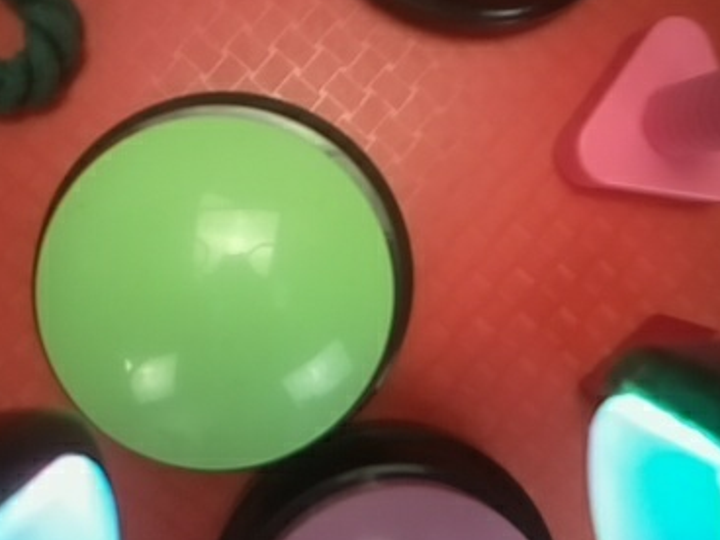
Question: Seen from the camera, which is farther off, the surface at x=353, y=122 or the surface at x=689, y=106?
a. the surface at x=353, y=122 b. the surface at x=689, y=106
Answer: a

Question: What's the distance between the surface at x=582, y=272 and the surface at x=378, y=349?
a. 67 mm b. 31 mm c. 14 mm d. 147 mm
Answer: a

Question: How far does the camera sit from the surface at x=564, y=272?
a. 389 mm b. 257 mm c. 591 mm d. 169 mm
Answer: d

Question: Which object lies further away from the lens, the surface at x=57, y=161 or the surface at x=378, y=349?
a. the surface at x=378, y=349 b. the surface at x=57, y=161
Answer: b

